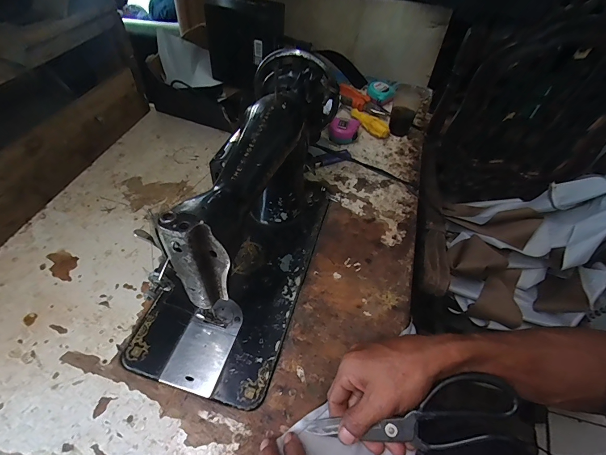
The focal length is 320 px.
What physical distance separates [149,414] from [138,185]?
1.178 ft

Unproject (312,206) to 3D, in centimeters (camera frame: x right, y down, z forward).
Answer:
(1.7, -3.6, 54.6)

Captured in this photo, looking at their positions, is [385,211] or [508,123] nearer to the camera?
[385,211]

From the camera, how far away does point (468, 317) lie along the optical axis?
82.6cm

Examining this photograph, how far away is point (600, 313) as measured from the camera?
1008mm

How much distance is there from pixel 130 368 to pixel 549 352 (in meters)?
0.443

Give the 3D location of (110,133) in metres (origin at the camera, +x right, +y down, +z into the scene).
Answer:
(-0.446, -0.217, 0.735)

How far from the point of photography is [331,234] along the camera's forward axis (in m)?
0.510

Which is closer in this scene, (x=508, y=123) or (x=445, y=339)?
(x=445, y=339)

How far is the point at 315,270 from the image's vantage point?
0.466 meters

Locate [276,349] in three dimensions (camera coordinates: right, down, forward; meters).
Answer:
(-0.032, 0.150, 0.391)

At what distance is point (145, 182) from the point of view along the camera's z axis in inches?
21.61

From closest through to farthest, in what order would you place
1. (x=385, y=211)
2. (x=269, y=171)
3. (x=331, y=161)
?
1. (x=269, y=171)
2. (x=385, y=211)
3. (x=331, y=161)

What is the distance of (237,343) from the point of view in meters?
0.391

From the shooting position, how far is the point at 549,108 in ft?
2.708

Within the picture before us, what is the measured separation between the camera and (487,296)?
812mm

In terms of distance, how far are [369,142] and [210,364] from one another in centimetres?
50.8

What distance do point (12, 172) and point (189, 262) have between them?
51.3 cm

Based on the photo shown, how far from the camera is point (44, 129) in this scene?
0.601 m

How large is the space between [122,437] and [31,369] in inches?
5.39

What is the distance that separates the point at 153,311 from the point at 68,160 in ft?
1.521

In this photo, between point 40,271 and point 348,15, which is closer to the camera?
point 40,271

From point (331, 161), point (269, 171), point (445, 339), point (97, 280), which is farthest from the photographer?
point (331, 161)
